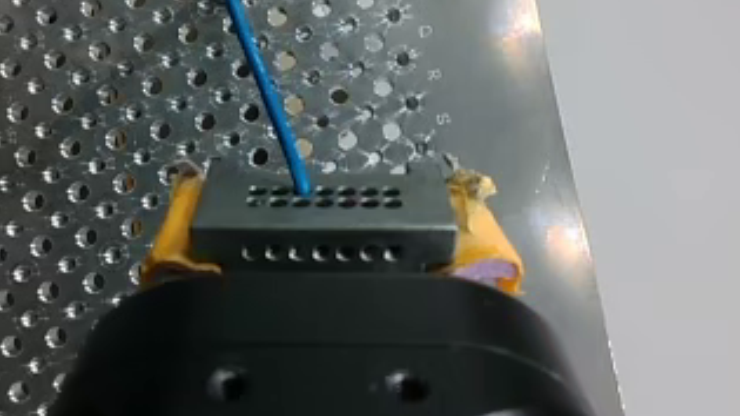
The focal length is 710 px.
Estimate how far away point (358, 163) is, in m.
0.318
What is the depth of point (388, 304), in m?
0.084
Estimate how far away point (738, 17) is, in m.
0.325
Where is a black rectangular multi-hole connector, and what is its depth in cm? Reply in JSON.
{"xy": [370, 224], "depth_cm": 11.0}
